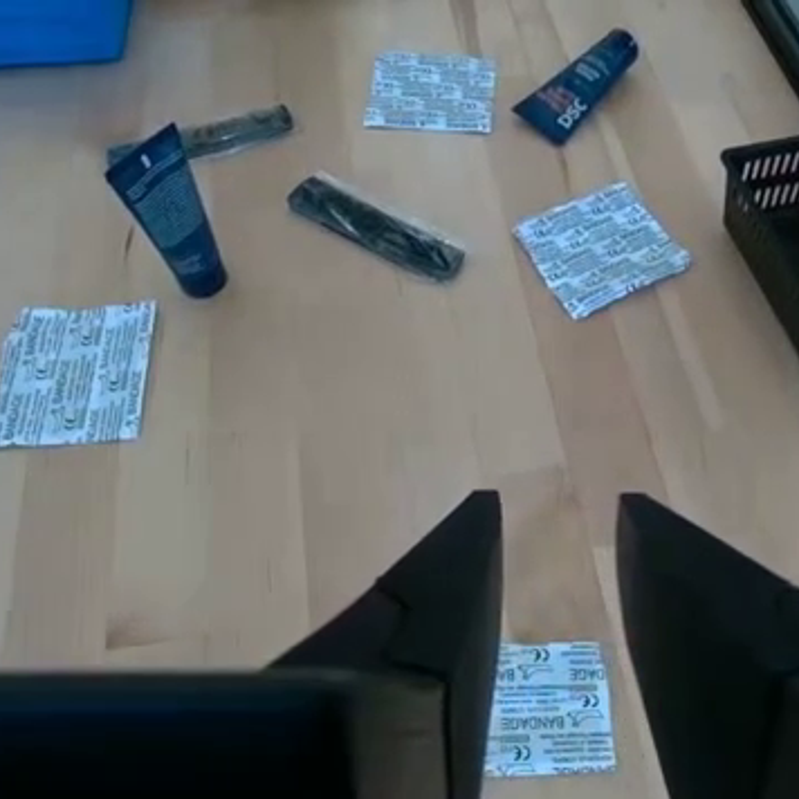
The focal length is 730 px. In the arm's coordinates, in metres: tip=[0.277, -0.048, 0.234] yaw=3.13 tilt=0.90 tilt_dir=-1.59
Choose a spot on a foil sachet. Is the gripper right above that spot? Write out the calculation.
Foil sachet: at (546, 737)
Spot straight below the gripper: (513, 733)
Error right in the image: about 0.014 m
Error up in the image: about -0.002 m
Image right, in the arm's axes = (cos(yaw), sin(yaw)) = (cos(3.13), sin(3.13)) = (-1.000, 0.012)
Image up, in the arm's axes = (-sin(yaw), cos(yaw)) = (-0.012, -1.000)
Move = error right * image right + error up * image up = 0.014 * (-1.000, 0.012) + (-0.002) * (-0.012, -1.000) = (-0.014, 0.002) m
New position = tip + move = (0.277, -0.048) + (-0.014, 0.002) = (0.263, -0.046) m
Length of the move = sqrt((-0.014)^2 + 0.002^2) = 0.014 m
Lined up (within 0.02 m)? 0.014 < 0.02, so yes
